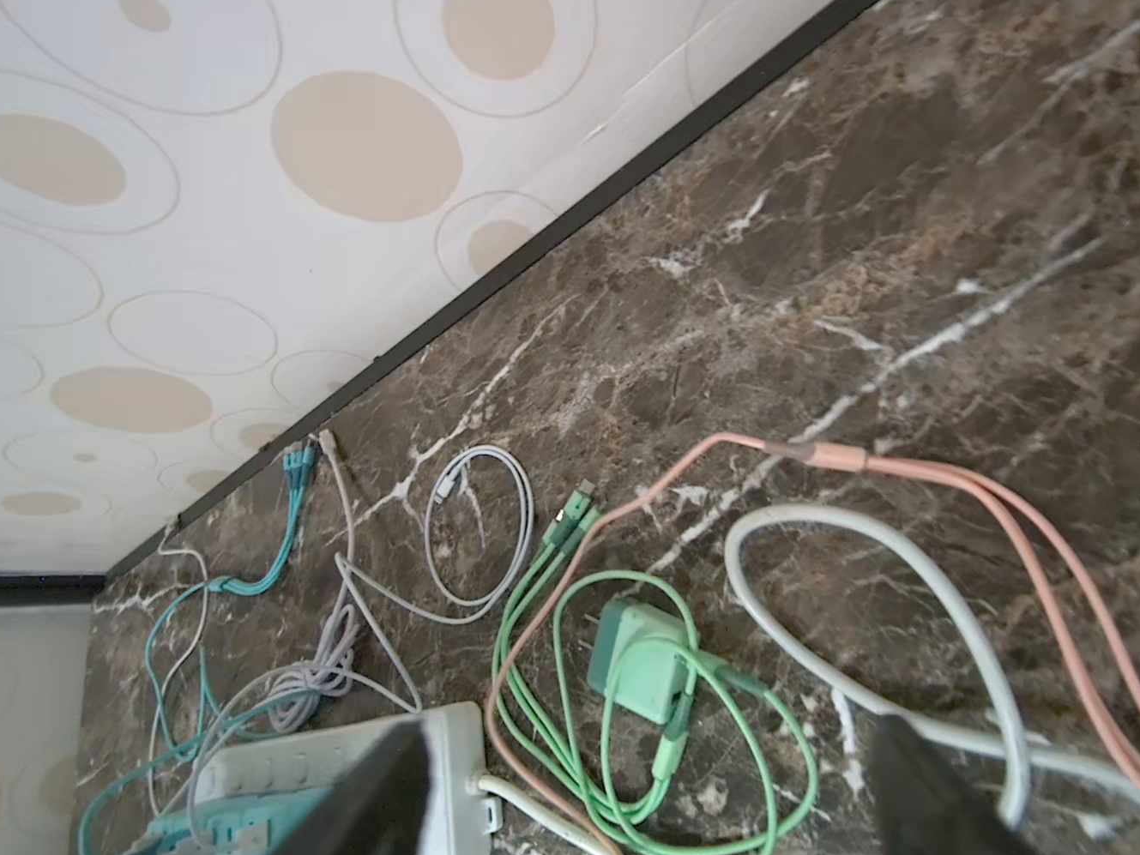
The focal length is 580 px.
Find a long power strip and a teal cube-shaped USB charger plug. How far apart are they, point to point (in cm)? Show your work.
Long power strip: pixel (286, 773), depth ~ 38.8 cm
Teal cube-shaped USB charger plug: pixel (652, 670), depth ~ 26.3 cm
Difference across the image ~ 27.3 cm
Depth difference = 38.8 - 26.3 = 12.5 cm
Straight-line distance = sqrt(difference across the image**2 + depth difference**2) = sqrt(27.3**2 + 12.5**2) = 30.0 cm
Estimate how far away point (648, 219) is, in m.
0.348
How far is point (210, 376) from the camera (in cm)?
49.0
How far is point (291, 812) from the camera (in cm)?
31.8
